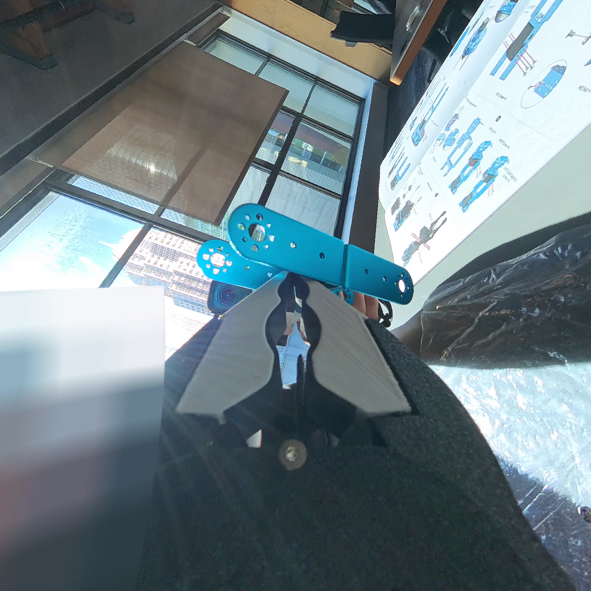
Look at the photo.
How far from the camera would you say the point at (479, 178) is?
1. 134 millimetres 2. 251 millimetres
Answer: 2
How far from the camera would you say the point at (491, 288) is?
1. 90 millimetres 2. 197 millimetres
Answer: 2
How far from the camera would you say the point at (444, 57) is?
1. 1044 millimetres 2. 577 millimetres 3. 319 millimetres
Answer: 1
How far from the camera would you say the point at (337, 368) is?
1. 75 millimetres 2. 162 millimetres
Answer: 1
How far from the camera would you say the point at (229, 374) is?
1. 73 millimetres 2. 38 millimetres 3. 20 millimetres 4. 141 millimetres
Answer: 1
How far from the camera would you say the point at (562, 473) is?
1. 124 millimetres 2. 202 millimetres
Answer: 1
